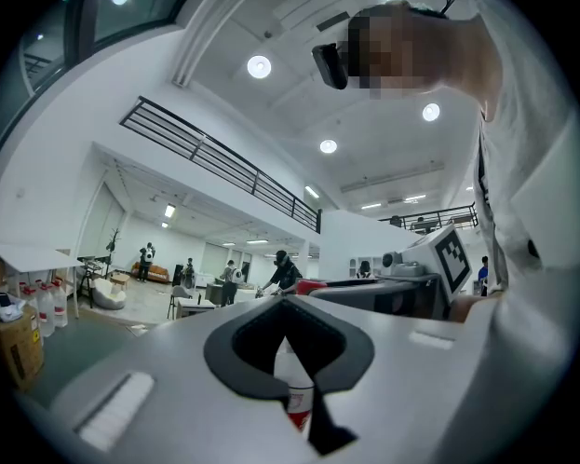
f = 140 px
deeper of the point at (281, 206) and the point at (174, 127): point at (281, 206)
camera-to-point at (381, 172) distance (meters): 5.43
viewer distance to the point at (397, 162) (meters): 4.70
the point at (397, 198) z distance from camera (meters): 6.71
